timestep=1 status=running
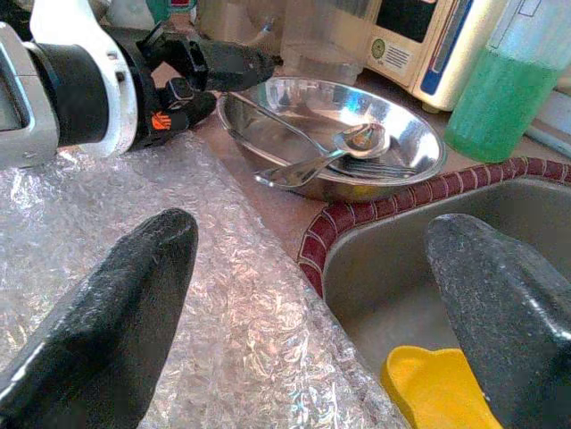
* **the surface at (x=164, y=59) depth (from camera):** 194 millimetres.
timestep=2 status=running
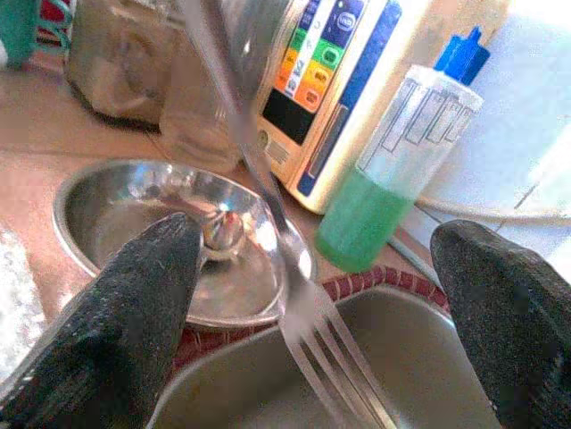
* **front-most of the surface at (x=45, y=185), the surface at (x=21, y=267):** The surface at (x=21, y=267).
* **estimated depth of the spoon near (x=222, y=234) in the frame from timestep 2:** 260 millimetres.
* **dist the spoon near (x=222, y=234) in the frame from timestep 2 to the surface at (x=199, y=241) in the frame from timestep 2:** 164 millimetres.
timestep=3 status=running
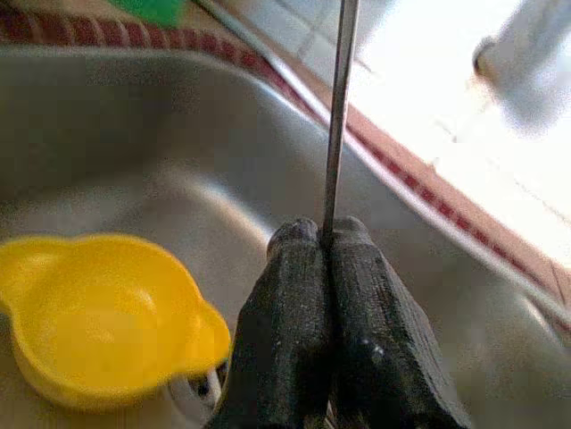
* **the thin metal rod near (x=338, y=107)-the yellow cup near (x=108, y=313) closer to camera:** The thin metal rod.
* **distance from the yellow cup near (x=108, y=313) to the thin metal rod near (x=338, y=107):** 230 millimetres.
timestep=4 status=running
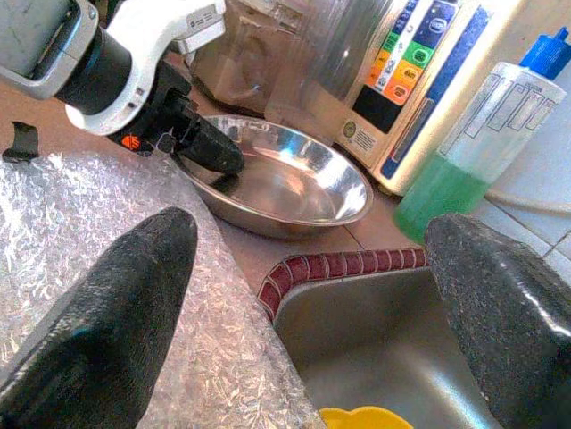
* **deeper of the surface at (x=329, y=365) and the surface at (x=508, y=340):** The surface at (x=329, y=365).
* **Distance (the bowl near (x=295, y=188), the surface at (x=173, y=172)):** 110 millimetres.
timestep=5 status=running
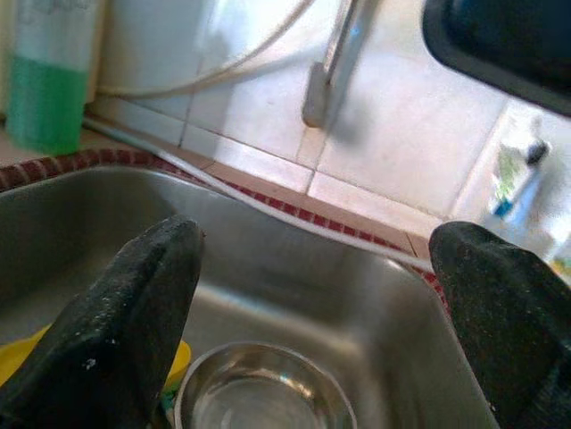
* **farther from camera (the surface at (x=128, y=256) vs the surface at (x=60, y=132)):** The surface at (x=60, y=132).
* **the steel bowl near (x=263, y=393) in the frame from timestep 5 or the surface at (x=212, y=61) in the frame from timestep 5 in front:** The steel bowl near (x=263, y=393) in the frame from timestep 5.
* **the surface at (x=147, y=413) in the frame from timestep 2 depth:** 68 millimetres.
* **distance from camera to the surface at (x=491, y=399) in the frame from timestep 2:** 75 millimetres.
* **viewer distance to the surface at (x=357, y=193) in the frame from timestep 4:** 293 millimetres.
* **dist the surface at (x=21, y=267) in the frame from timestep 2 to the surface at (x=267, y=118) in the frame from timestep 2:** 259 millimetres.
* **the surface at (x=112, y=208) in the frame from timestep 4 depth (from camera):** 188 millimetres.
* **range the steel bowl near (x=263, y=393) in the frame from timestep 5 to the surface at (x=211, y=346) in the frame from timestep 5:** 77 millimetres.
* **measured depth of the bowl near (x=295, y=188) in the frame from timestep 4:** 311 millimetres.
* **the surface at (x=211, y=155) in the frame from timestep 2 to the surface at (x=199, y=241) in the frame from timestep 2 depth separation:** 259 millimetres.
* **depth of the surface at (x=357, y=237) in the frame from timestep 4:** 311 millimetres.
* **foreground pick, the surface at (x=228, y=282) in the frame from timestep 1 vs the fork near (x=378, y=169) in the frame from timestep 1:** The surface at (x=228, y=282) in the frame from timestep 1.
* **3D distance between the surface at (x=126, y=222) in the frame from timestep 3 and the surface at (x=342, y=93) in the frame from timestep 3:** 289 millimetres.
